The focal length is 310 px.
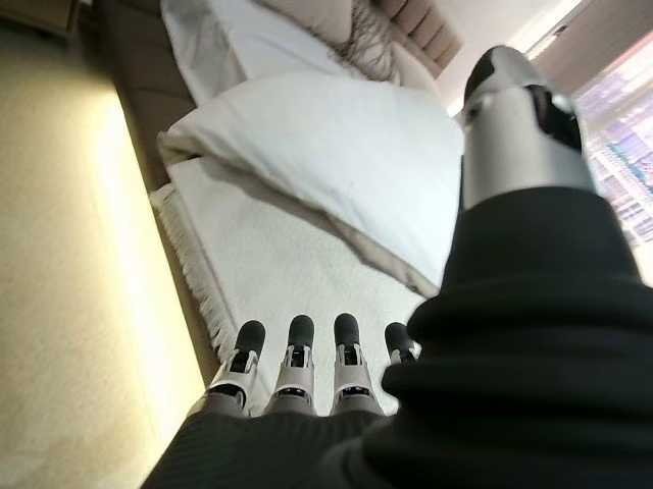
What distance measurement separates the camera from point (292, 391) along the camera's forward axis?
0.352ft

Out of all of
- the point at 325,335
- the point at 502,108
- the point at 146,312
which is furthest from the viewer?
the point at 146,312

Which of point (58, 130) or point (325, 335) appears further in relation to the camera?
point (58, 130)

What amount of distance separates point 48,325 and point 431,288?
64.4cm

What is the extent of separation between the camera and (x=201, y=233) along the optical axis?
20.58 inches

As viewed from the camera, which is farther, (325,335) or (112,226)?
(112,226)

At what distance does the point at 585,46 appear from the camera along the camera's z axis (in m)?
2.427

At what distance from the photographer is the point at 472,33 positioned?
221.7 centimetres

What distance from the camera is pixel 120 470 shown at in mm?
482

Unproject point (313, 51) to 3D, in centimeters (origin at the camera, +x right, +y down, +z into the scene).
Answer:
(-2.4, -69.2, 109.9)

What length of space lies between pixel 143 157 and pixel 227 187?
23.7cm

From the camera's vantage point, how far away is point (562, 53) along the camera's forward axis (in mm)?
2501

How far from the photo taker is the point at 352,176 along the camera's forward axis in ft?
1.794

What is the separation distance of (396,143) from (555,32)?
2771mm

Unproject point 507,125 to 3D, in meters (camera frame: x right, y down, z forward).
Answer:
(0.042, -0.028, 0.071)

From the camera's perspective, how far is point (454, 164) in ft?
2.928

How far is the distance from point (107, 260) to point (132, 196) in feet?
0.521

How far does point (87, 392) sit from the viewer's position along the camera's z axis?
505 mm

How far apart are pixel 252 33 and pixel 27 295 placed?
79.5 centimetres

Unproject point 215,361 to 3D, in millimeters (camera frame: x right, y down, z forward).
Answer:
(-162, 174, 484)

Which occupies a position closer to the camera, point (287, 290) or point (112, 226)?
point (287, 290)

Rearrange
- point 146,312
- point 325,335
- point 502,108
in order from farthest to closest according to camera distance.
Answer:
point 146,312 → point 325,335 → point 502,108

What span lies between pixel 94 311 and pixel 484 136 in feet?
2.290
